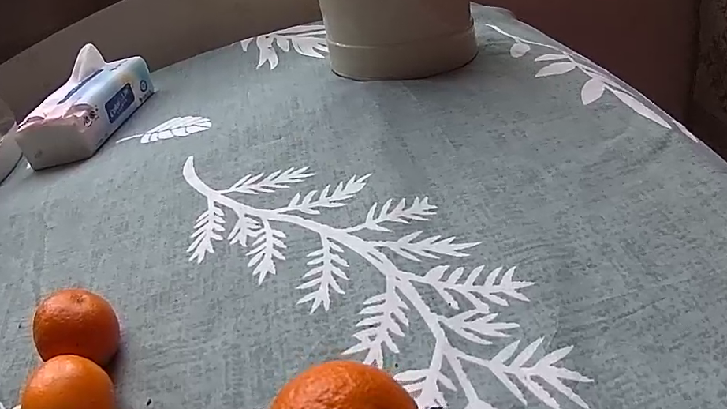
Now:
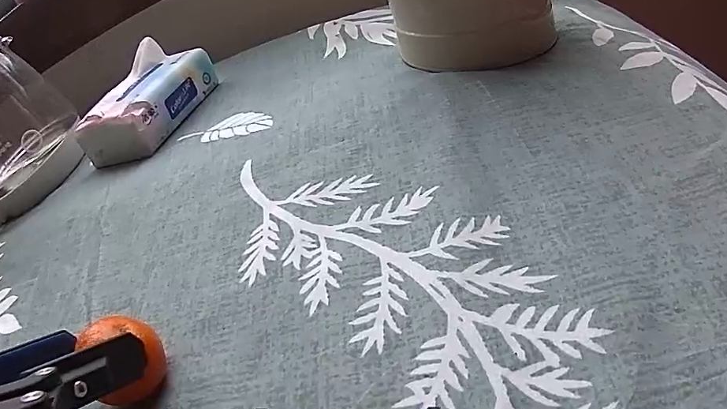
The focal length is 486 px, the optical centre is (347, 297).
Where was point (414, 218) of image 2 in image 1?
[350, 200]
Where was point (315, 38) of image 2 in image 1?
[248, 50]
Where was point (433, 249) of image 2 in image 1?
[369, 225]
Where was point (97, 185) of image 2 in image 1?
[37, 185]
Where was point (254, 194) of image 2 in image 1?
[197, 186]
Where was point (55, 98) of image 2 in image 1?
out of view
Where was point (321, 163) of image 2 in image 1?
[260, 157]
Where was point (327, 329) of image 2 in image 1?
[276, 294]
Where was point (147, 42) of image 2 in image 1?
[88, 48]
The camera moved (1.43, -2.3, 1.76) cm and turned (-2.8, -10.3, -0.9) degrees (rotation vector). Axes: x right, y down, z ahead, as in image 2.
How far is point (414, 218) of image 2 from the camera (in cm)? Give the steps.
Same point in image 1: (350, 200)
Lens distortion: small
Corrected for the turn = (350, 200) rotated by (2.8, 10.3, 0.9) degrees = (441, 174)
Disparity in y = 174 - 218 = -44 px
Pixels from centre = 174 - 297 = -123 px
Depth = (focal length × move down - pixels from centre × move ahead) / disparity = (486 × (-2.3) - (-123) × 1.76) / (-44) = (-1117.8 - (-216.48)) / (-44) = -901.32 / (-44) = 20.5 cm
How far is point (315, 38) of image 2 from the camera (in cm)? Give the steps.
Same point in image 1: (248, 50)
Lens distortion: too large to triangulate
Estimated depth ≈ 42.7 cm
